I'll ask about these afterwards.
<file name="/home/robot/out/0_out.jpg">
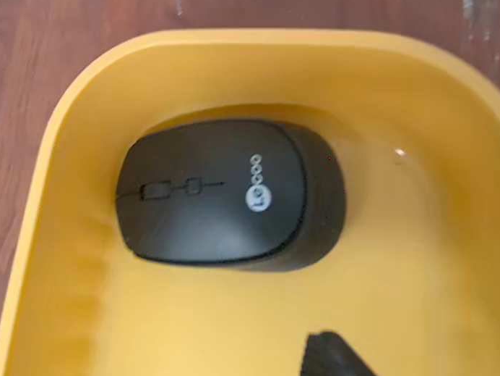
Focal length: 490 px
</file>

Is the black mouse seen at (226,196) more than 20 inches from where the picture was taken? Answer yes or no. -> no
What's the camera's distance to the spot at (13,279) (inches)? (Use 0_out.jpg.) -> 6.7 inches
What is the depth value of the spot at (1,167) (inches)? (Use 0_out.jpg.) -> 9.8 inches
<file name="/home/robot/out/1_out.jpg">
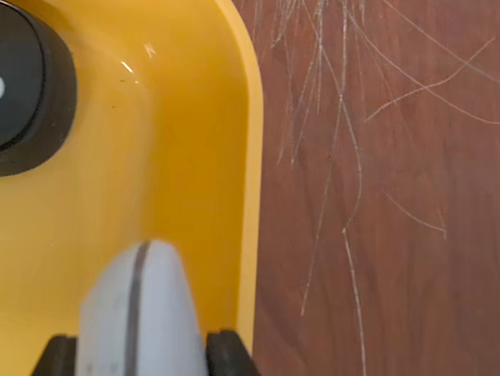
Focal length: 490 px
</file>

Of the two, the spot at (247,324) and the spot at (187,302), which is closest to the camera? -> the spot at (187,302)
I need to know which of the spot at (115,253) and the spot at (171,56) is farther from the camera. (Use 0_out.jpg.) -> the spot at (115,253)
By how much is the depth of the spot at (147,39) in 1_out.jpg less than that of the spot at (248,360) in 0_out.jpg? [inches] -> 1.6 inches
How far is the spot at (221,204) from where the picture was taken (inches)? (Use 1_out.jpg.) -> 6.4 inches
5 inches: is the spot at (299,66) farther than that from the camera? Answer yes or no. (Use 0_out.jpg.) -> yes
